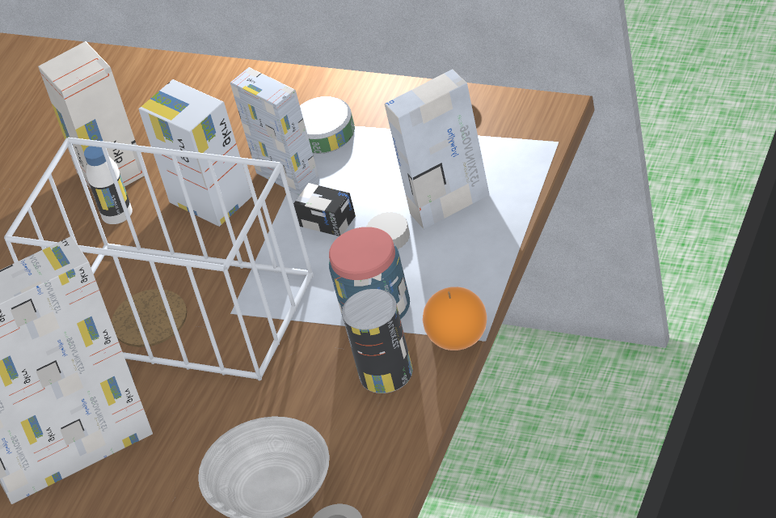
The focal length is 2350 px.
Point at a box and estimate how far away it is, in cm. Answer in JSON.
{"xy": [437, 148], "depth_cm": 297.9}
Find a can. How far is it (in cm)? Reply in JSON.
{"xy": [377, 341], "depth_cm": 279.0}
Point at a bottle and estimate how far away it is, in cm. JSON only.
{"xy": [106, 186], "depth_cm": 311.7}
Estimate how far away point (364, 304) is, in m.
2.80
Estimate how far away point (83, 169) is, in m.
3.20
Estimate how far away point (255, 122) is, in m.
3.10
